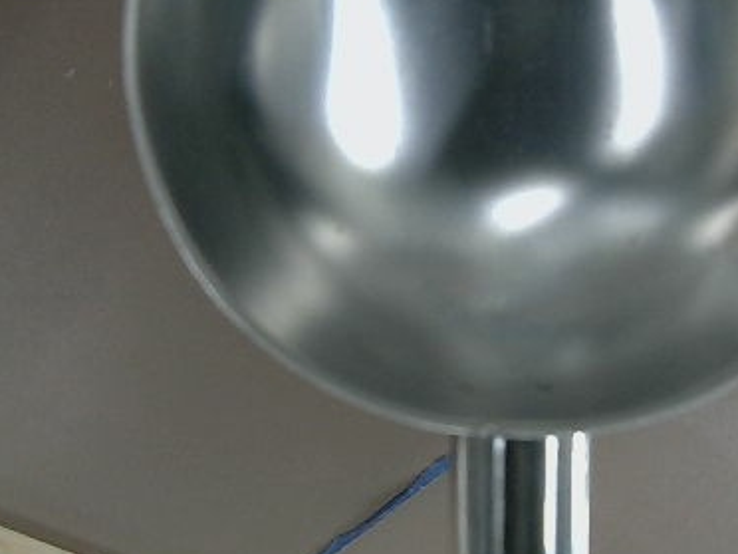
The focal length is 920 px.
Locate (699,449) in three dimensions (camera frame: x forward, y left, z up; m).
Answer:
(0.493, -0.182, -0.095)

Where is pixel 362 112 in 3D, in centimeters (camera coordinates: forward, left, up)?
(13.1, 0.1, 2.3)

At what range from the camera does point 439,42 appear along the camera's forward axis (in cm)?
12.9

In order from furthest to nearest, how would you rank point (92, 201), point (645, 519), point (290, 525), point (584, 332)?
point (645, 519), point (290, 525), point (92, 201), point (584, 332)

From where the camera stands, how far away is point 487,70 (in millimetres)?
128

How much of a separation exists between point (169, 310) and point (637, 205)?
284 millimetres

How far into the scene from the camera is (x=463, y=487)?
0.368 ft

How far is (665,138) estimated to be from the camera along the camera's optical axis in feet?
0.43

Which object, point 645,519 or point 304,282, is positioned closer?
point 304,282

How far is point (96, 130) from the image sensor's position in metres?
0.33

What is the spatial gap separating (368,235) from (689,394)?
5.0cm

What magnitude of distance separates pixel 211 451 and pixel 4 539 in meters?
0.11

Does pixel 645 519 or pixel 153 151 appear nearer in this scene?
pixel 153 151

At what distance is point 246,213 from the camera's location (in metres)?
0.13

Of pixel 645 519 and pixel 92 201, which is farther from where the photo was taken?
pixel 645 519

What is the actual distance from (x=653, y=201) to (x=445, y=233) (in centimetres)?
3.0

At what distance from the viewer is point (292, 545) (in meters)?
0.49

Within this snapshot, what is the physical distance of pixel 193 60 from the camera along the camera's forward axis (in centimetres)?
13.5

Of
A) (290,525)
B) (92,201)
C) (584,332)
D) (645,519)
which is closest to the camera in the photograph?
(584,332)

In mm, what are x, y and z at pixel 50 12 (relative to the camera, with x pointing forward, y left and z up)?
(303, 102, 85)

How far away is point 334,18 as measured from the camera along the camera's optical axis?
0.13 m

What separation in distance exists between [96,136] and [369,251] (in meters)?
0.23
